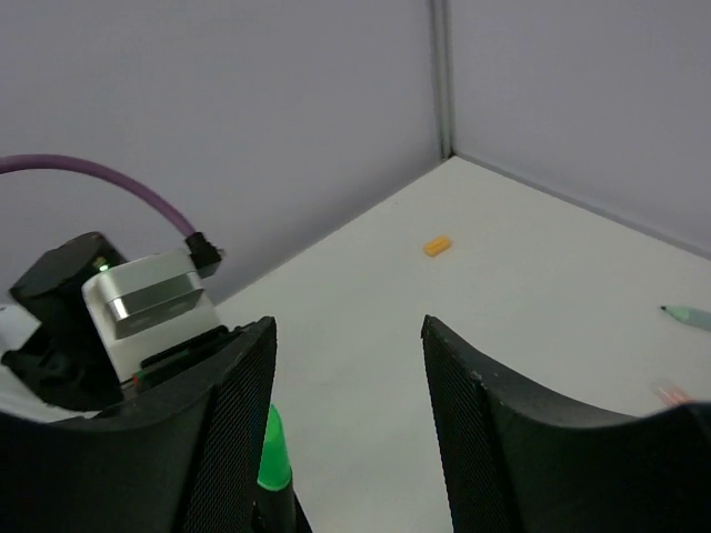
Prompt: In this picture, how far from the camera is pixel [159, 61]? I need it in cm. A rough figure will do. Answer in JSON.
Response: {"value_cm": 59}

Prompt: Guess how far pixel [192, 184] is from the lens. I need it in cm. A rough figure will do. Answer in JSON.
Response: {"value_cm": 70}

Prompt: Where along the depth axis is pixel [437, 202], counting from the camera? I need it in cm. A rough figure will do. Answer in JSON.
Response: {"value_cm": 85}

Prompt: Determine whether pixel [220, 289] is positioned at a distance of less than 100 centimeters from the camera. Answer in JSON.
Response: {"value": true}

